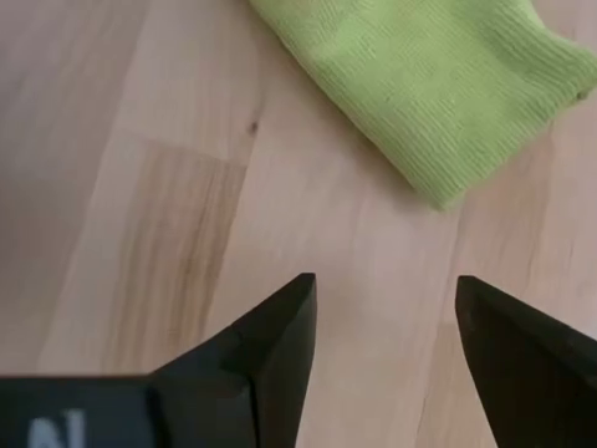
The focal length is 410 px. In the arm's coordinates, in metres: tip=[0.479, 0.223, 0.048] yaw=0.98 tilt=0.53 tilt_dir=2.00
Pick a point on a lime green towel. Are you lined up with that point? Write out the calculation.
Lime green towel: at (448, 74)
Spot straight below the gripper: (342, 283)
Error right in the image ≈ 0.033 m
Error up in the image ≈ 0.078 m
Image right, in the arm's axes = (cos(yaw), sin(yaw)) = (cos(0.98), sin(0.98)) = (0.557, 0.830)
Image up, in the arm's axes = (-sin(yaw), cos(yaw)) = (-0.830, 0.557)
Move = error right × image right + error up × image up = 0.033 × (0.557, 0.830) + 0.078 × (-0.830, 0.557) = (-0.046, 0.071) m
New position = tip + move = (0.479, 0.223) + (-0.046, 0.071) = (0.433, 0.294) m
Distance to move = √((-0.046)² + 0.071²) = 0.085 m
Lined up (within 0.02 m)? 0.085 ≥ 0.02, so no
